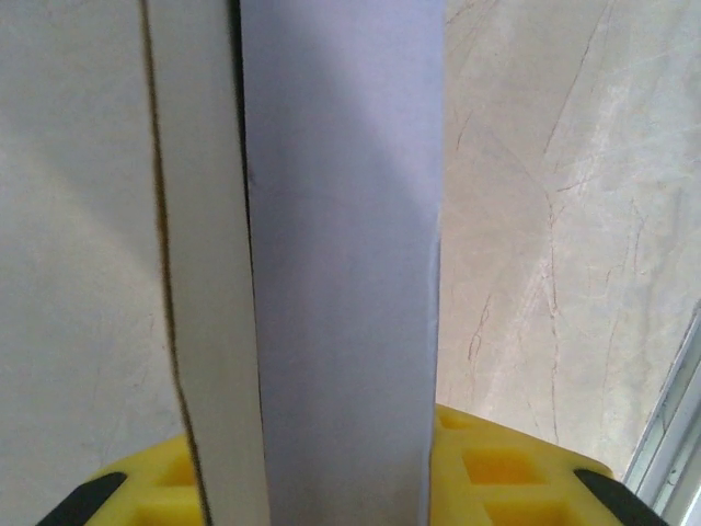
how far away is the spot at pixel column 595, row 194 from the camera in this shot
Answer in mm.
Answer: 193 mm
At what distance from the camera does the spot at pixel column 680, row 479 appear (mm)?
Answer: 206 mm
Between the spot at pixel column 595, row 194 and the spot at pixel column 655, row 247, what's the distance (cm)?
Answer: 3.7 cm
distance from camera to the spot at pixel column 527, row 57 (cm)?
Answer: 18.7 cm
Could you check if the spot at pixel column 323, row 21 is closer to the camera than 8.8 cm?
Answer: yes
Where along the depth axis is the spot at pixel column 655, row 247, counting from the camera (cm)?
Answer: 19.4 cm
